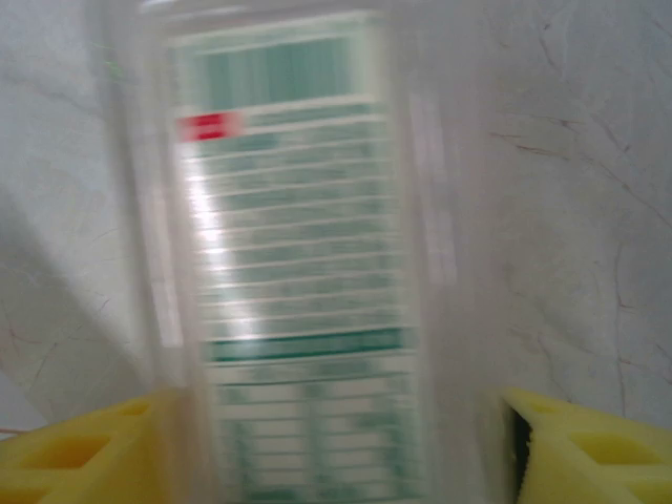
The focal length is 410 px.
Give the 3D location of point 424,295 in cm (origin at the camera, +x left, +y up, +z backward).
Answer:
(-2.5, -1.1, -11.2)

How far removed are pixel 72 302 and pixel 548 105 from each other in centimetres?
14.5

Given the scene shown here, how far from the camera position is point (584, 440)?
0.069 meters

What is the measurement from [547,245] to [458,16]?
64 millimetres

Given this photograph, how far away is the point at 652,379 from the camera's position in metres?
0.107

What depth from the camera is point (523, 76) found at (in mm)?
105

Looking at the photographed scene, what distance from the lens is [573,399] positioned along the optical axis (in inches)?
4.31

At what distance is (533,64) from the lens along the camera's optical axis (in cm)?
10.5

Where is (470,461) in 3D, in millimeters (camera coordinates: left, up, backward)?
(-39, -57, -113)

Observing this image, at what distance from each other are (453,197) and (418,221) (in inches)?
0.43

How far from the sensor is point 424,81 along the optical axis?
108 millimetres

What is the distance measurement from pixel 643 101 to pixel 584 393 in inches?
3.02

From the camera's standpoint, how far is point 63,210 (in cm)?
12.1

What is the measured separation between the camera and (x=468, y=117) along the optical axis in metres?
0.107

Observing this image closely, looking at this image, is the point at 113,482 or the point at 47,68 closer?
the point at 113,482

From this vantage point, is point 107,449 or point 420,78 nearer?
point 107,449
